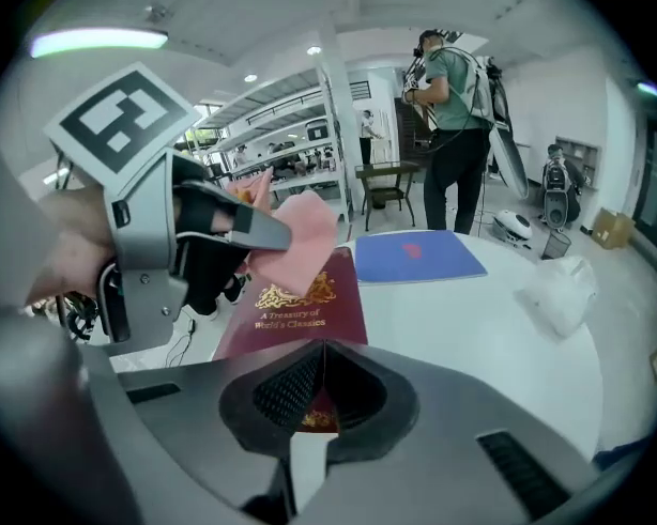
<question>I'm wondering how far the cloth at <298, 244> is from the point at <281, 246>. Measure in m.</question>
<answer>0.023 metres.</answer>
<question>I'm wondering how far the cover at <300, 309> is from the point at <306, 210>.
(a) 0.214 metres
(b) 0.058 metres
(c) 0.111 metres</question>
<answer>(c) 0.111 metres</answer>
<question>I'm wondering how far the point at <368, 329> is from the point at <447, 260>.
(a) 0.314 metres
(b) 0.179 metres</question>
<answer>(b) 0.179 metres</answer>
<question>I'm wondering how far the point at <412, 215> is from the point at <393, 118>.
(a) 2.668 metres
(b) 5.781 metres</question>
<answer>(a) 2.668 metres</answer>
